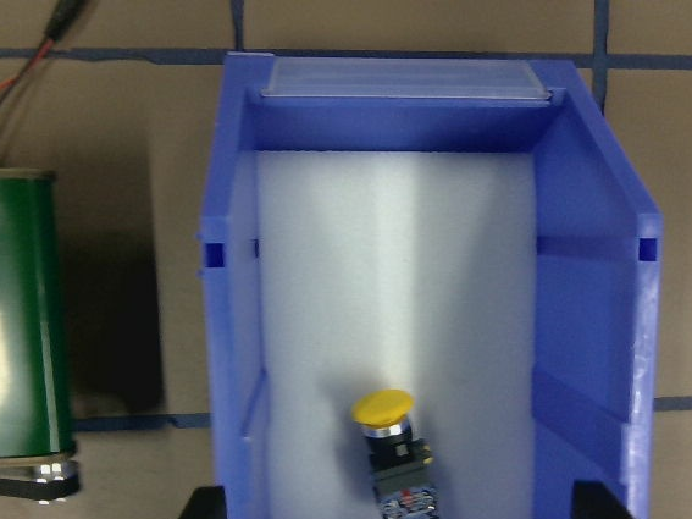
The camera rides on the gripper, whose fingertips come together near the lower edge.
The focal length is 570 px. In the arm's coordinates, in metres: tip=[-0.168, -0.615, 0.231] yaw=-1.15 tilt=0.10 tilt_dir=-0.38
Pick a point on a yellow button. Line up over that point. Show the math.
Yellow button: pixel (382, 408)
Spot straight below the gripper: (351, 372)
Error right in the image ≈ 0.016 m
Error up in the image ≈ -0.017 m
Image right, in the arm's axes = (cos(yaw), sin(yaw)) = (cos(-1.15), sin(-1.15)) = (0.408, -0.913)
Image up, in the arm's axes = (-sin(yaw), cos(yaw)) = (0.913, 0.408)
Move = error right * image right + error up * image up = 0.016 * (0.408, -0.913) + (-0.017) * (0.913, 0.408) = (-0.009, -0.022) m
Target = tip + move = (-0.168, -0.615) + (-0.009, -0.022) = (-0.177, -0.637) m
Distance to move = sqrt((-0.009)^2 + (-0.022)^2) = 0.024 m
Lined up already (within 0.02 m)? 0.024 >= 0.02, so no
